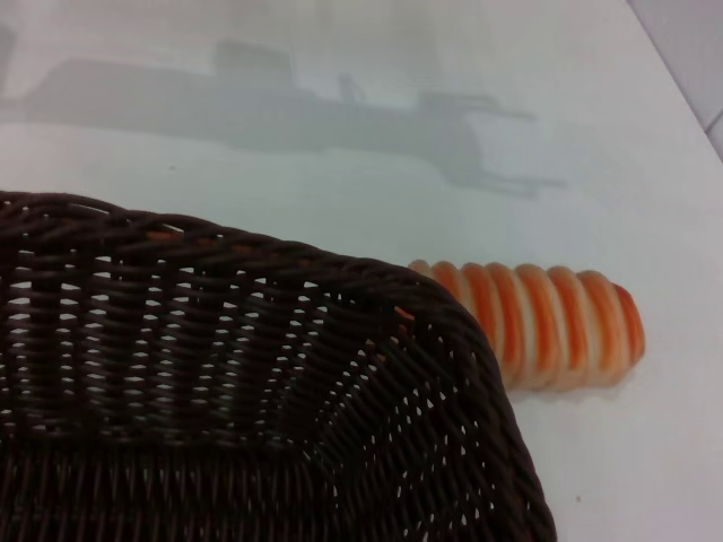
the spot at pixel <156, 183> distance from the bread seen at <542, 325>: 8.9 inches
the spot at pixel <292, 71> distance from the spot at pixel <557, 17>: 11.6 inches
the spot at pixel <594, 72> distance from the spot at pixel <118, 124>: 15.8 inches
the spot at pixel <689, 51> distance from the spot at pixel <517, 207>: 11.0 inches
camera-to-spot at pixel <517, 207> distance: 18.1 inches
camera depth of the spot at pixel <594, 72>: 23.5 inches
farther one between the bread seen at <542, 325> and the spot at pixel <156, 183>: the spot at pixel <156, 183>
